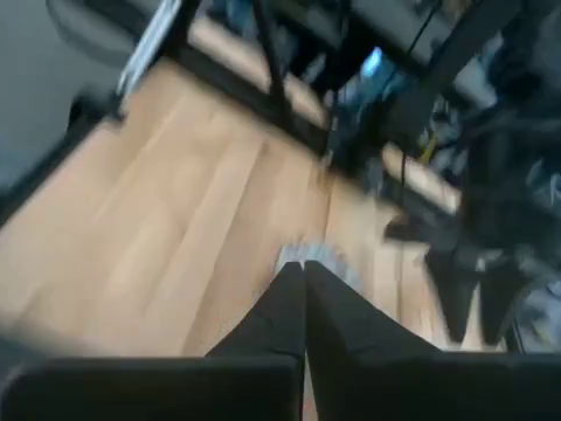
Q1. Which is more close to camera, the spot at (531, 269) or the spot at (403, 68)?
A1. The spot at (531, 269)

Q2. Compute the depth of the spot at (255, 365) in camera coordinates.
A2. About 1.4 inches

Q3. Would the spot at (421, 89) be more than 40 inches from the camera in this shot? Yes or no?
A3. No

Q4. Compute the depth of the spot at (177, 240) in camera coordinates.
A4. About 16.5 inches

